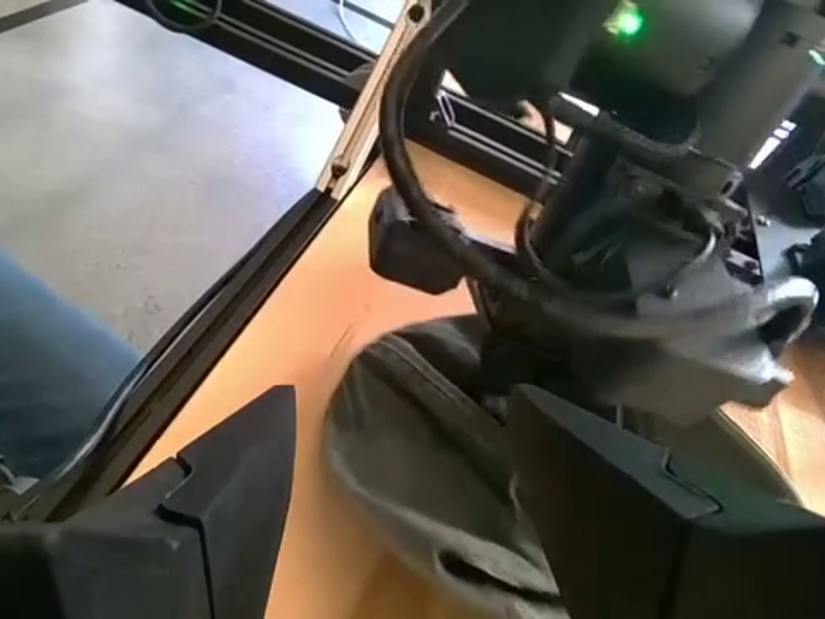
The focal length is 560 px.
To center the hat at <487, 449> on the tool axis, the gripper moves 47 mm right and 93 mm down.
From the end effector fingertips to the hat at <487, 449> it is 158 mm.
